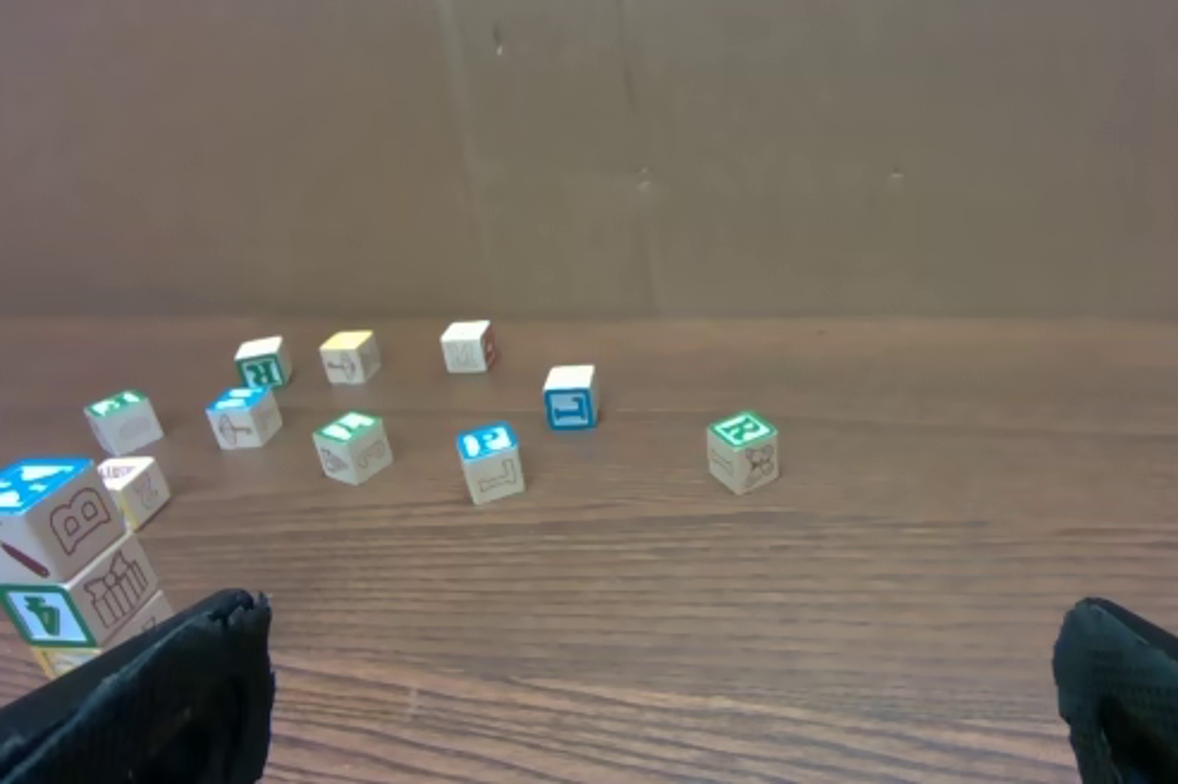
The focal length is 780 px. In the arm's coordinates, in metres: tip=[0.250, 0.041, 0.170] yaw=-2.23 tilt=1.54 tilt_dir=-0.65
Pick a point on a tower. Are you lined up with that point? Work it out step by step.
Tower: pixel (46, 562)
Going straight down, the gripper lands: below the image
Error right in the image ~ -0.233 m
Error up in the image ~ 0.134 m
Image right, in the arm's axes = (cos(yaw), sin(yaw)) = (cos(-2.23), sin(-2.23)) = (-0.612, -0.790)
Image up, in the arm's axes = (-sin(yaw), cos(yaw)) = (0.790, -0.612)
Move = error right * image right + error up * image up = -0.233 * (-0.612, -0.790) + 0.134 * (0.790, -0.612) = (0.248, 0.102) m
Goal = tip + move = (0.250, 0.041) + (0.248, 0.102) = (0.498, 0.143) m
Distance to move = sqrt(0.248**2 + 0.102**2) = 0.268 m
Lined up (within 0.02 m)? 0.268 >= 0.02, so no
